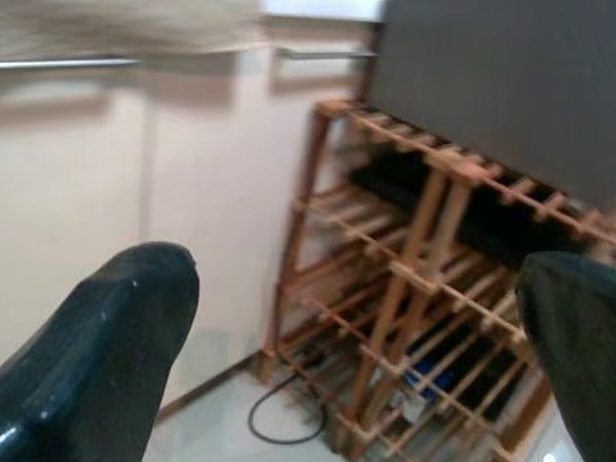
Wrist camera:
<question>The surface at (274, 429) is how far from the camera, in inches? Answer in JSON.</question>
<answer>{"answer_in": 38.0}</answer>
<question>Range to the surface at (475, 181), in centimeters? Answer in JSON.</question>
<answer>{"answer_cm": 65.3}</answer>
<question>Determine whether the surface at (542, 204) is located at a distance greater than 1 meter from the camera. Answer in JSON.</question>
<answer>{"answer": false}</answer>
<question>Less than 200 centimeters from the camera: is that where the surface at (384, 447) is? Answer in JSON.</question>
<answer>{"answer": true}</answer>
